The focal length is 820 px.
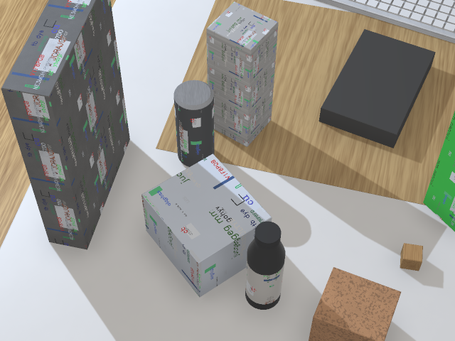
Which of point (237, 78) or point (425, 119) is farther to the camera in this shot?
point (425, 119)

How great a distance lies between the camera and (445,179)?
1.07 m

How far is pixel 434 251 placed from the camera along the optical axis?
109.0 centimetres

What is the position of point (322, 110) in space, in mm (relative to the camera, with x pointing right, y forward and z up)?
(140, 1203, 89)

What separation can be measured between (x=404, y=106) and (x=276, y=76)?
206 millimetres

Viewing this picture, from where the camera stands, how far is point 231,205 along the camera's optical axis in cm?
102.8

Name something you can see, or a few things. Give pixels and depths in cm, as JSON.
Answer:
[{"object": "can", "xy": [194, 121], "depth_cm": 108.5}]

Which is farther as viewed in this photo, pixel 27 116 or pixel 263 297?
pixel 263 297

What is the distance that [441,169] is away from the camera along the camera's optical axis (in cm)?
106.3

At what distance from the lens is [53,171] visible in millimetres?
956

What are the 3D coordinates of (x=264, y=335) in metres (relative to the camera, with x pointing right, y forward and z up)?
(0.046, 1.014, -0.206)

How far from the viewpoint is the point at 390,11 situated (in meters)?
1.35

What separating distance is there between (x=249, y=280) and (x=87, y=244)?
23.4cm

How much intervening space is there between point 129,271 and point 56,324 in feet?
0.37

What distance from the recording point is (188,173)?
105.8cm

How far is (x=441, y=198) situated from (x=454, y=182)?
0.05 metres

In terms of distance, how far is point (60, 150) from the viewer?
91.9 cm

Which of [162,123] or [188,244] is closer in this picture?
[188,244]
